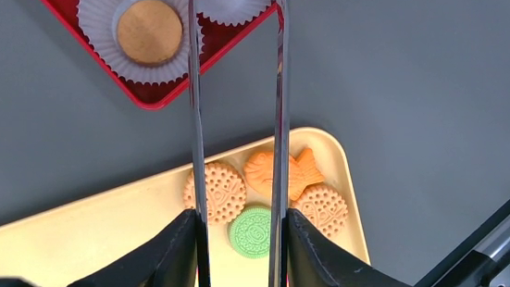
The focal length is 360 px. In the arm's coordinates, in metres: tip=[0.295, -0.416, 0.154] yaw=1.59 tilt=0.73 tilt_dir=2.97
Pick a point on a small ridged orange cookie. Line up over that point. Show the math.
Small ridged orange cookie: at (321, 204)
Spot straight below the gripper: (216, 171)
Gap right in the picture ≈ 0.083 m
Gap up in the picture ≈ -0.029 m
Picture right, in the arm's axes = (cos(yaw), sin(yaw)) = (cos(1.59), sin(1.59)) = (-0.019, 1.000)
Picture up, in the arm's axes = (-sin(yaw), cos(yaw)) = (-1.000, -0.019)
Move = gap right * picture right + gap up * picture up = 0.083 * (-0.019, 1.000) + (-0.029) * (-1.000, -0.019) = (0.027, 0.084) m
Target = tip + move = (0.295, -0.416) + (0.027, 0.084) = (0.322, -0.332) m
Distance to move = sqrt(0.027^2 + 0.084^2) = 0.088 m
Already lined up (within 0.02 m)? 0.088 >= 0.02, so no
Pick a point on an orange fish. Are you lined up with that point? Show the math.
Orange fish: at (304, 175)
Spot straight below the gripper: (216, 171)
Gap right in the picture ≈ 0.068 m
Gap up in the picture ≈ -0.004 m
Picture right, in the arm's axes = (cos(yaw), sin(yaw)) = (cos(1.59), sin(1.59)) = (-0.019, 1.000)
Picture up, in the arm's axes = (-sin(yaw), cos(yaw)) = (-1.000, -0.019)
Move = gap right * picture right + gap up * picture up = 0.068 * (-0.019, 1.000) + (-0.004) * (-1.000, -0.019) = (0.003, 0.068) m
Target = tip + move = (0.295, -0.416) + (0.003, 0.068) = (0.298, -0.348) m
Distance to move = sqrt(0.003^2 + 0.068^2) = 0.068 m
Lined up (within 0.02 m)? 0.068 >= 0.02, so no
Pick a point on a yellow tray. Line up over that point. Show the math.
Yellow tray: at (54, 247)
Spot straight below the gripper: (216, 171)
Gap right in the picture ≈ -0.125 m
Gap up in the picture ≈ -0.057 m
Picture right, in the arm's axes = (cos(yaw), sin(yaw)) = (cos(1.59), sin(1.59)) = (-0.019, 1.000)
Picture up, in the arm's axes = (-sin(yaw), cos(yaw)) = (-1.000, -0.019)
Move = gap right * picture right + gap up * picture up = -0.125 * (-0.019, 1.000) + (-0.057) * (-1.000, -0.019) = (0.059, -0.124) m
Target = tip + move = (0.295, -0.416) + (0.059, -0.124) = (0.354, -0.540) m
Distance to move = sqrt(0.059^2 + (-0.124)^2) = 0.137 m
Already lined up (within 0.02 m)? 0.137 >= 0.02, so no
